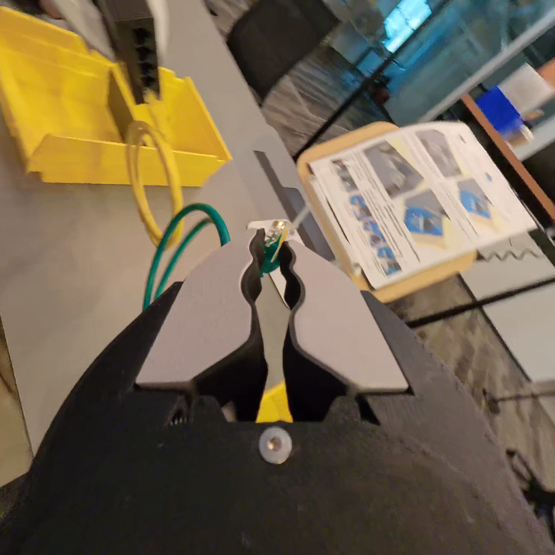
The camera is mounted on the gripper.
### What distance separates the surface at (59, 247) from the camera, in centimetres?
The surface at (59, 247) sits about 35.2 cm away.

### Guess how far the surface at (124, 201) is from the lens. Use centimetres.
Looks like 43.9 cm.

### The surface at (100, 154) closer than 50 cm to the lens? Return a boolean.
true

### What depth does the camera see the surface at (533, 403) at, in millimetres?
Roughly 3774 mm from the viewpoint.

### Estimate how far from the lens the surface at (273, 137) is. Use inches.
Somewhere near 34.5 in.

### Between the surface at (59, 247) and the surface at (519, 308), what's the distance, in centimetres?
About 499.0 cm, straight-line.

